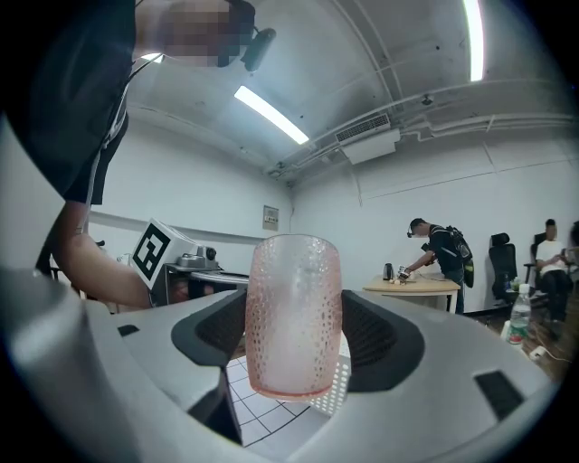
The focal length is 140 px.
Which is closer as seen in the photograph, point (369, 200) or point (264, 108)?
point (264, 108)

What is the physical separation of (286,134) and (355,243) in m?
2.499

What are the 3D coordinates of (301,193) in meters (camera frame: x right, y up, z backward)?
(0.230, 0.905, -3.614)

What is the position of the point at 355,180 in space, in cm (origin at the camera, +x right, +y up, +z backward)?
(130.3, 97.9, -261.2)

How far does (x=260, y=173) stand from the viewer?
311.7cm

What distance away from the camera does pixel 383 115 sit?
1.431 metres

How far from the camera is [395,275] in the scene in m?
1.885

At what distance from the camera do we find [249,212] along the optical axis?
9.206 ft

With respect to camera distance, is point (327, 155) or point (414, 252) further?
point (327, 155)

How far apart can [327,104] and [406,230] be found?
2.492 metres

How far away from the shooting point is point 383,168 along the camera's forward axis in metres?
2.260

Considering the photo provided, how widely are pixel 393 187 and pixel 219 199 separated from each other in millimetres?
3202

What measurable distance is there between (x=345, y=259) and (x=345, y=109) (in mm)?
2773

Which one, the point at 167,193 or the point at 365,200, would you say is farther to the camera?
the point at 365,200

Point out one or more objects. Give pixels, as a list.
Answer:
- cup (294, 312)

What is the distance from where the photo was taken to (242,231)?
8.611 ft

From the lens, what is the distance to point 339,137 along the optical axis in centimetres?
196.4

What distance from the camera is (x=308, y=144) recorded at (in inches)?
87.23
